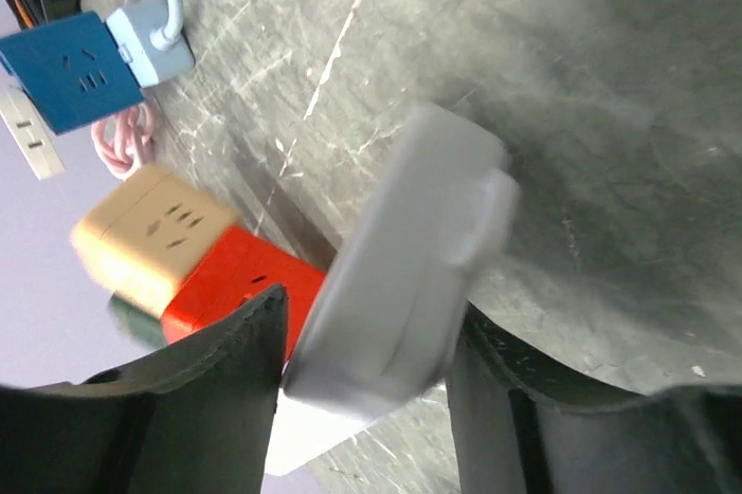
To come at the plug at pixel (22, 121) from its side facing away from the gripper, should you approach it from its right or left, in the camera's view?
left
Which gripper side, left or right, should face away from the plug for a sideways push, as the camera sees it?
right
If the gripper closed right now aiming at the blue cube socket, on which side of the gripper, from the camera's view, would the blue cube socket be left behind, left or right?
left
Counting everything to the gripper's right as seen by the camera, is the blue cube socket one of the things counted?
no
